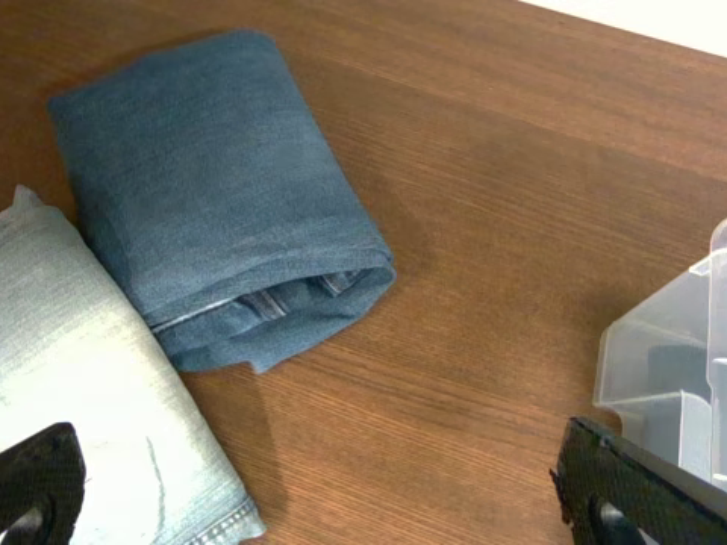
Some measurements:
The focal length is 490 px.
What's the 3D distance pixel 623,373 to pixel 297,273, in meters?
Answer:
0.219 m
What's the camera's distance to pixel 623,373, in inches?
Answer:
12.9 in
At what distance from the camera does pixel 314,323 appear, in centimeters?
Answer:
33.8 cm
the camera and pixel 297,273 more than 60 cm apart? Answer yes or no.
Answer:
No
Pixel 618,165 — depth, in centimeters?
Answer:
43.9 cm
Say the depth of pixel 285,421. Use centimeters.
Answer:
32.8 cm
